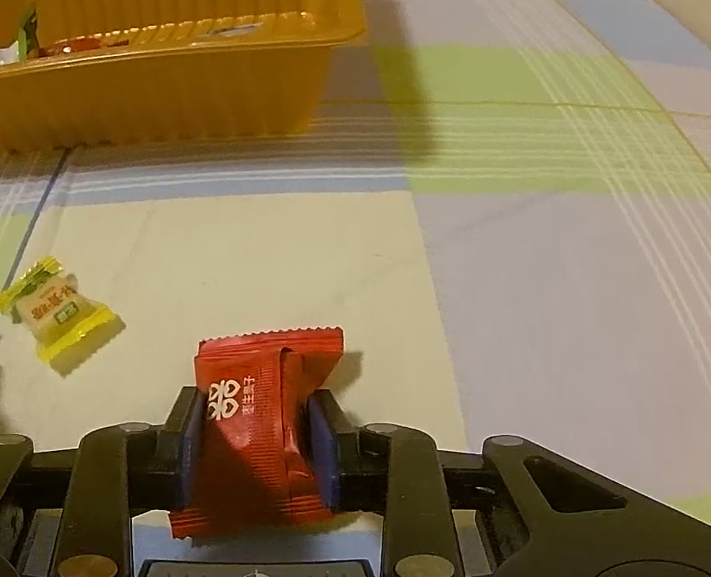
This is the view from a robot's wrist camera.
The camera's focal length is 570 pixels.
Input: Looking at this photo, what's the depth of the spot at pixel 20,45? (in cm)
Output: 27.9 cm
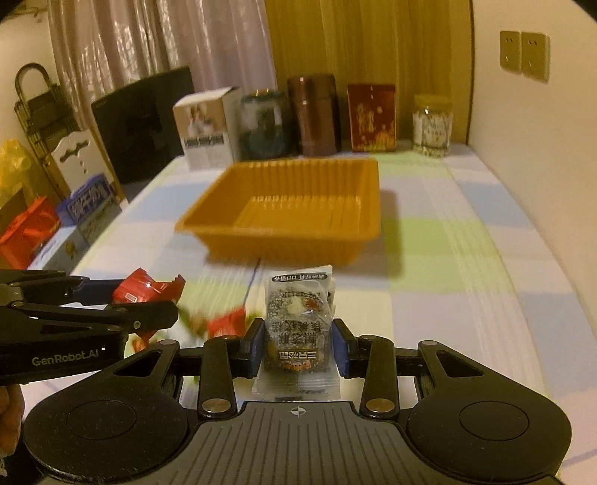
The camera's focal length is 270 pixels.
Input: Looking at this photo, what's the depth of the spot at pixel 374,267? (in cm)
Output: 34.8 cm
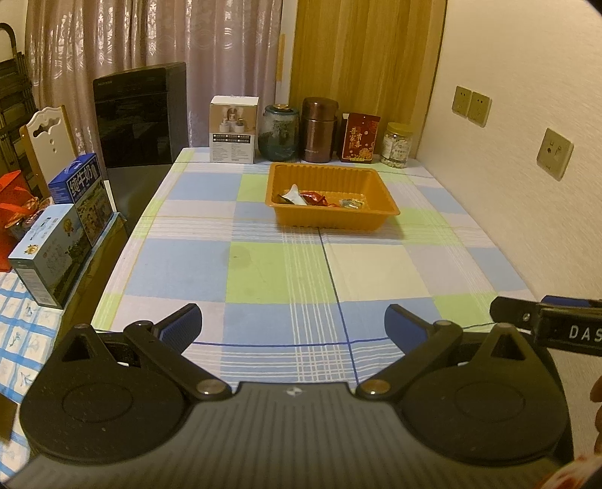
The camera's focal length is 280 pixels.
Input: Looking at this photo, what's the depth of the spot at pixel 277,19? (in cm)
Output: 122.0 cm
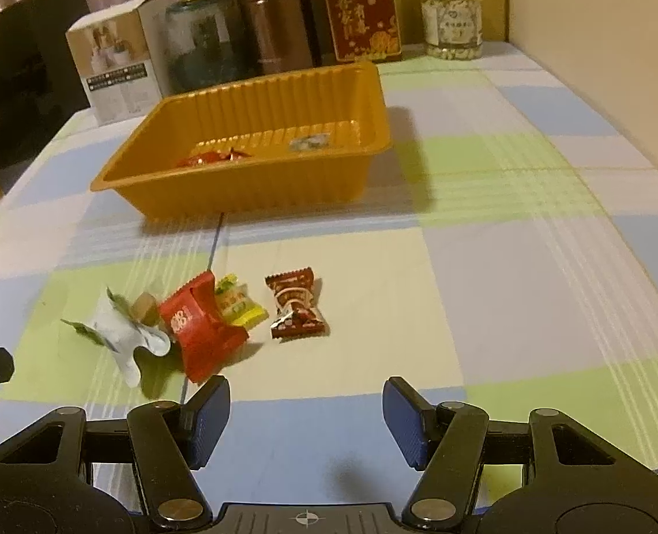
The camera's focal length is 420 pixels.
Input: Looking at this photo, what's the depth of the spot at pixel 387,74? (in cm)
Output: 59.7 cm
